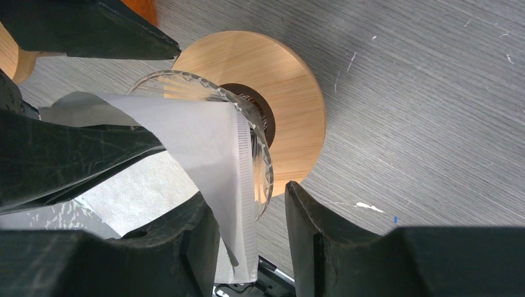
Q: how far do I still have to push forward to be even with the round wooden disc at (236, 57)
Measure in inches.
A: about 2.8 inches
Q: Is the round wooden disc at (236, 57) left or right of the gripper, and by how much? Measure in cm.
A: left: 1.1 centimeters
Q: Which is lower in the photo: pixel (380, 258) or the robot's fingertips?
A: pixel (380, 258)
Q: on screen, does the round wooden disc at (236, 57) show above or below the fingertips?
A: above
